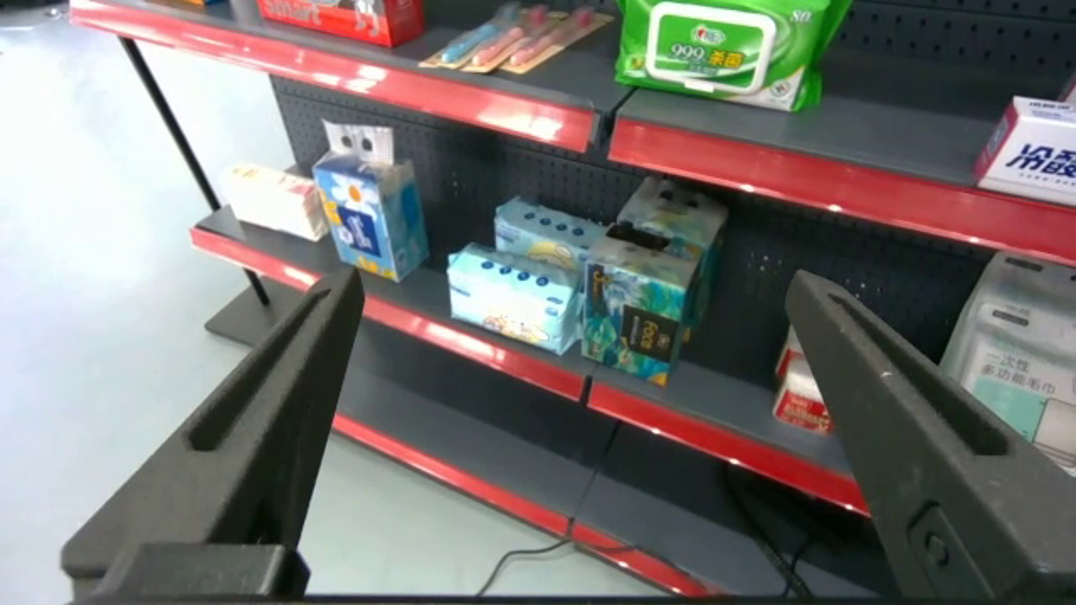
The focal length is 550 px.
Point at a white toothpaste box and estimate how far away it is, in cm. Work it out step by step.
Pixel: (1026, 167)
Edge pixels: (1023, 194), (1041, 101)
Size in the image = sqrt((1041 - 1023)**2 + (194 - 101)**2) = 95 px
Actual size ~ 6.8 cm
Depth = focal length * actual size / size in the image = 550 * 6.8 / 95 = 39.4 cm
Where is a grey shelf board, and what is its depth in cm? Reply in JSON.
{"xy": [905, 116], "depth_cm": 52.8}
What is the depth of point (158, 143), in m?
2.121
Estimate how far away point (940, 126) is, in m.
0.513
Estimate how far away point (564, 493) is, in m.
1.056
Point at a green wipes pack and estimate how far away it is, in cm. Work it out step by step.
Pixel: (718, 49)
Edge pixels: (619, 55), (821, 55)
Size in the image = 821 - 619 = 202 px
Actual size ~ 18.9 cm
Depth = focal length * actual size / size in the image = 550 * 18.9 / 202 = 51.5 cm
